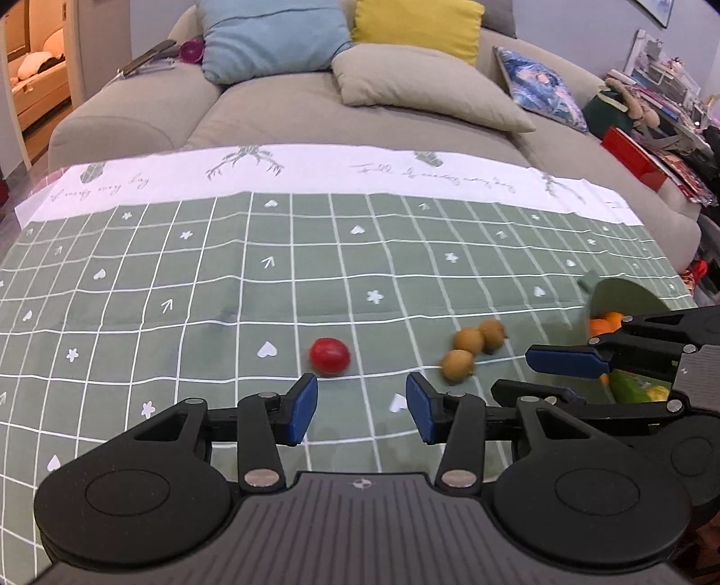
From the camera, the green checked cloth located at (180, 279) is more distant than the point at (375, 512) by 0.231 m.
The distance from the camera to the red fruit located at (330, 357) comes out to 0.235 m.
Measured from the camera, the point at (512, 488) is 0.050 m away.
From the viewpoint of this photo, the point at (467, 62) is 0.849 m away.
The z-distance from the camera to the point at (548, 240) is 0.412 m.
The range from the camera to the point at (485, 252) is 0.367 m.
